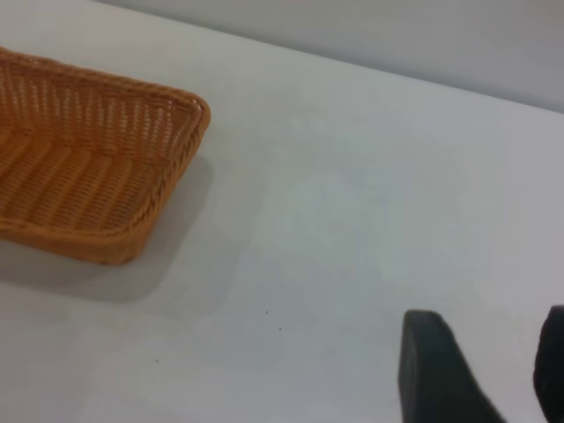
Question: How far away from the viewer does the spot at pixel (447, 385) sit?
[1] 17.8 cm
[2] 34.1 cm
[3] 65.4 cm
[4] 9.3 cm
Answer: 4

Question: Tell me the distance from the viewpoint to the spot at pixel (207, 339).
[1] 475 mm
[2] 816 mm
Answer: 1

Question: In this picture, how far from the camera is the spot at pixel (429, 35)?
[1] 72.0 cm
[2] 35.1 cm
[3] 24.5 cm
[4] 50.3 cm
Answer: 1

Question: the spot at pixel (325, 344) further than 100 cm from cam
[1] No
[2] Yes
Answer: 1

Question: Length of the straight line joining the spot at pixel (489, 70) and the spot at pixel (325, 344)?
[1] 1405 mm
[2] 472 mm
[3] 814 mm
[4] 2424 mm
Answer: 2

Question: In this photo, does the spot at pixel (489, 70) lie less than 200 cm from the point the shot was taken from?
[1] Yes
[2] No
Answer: 1

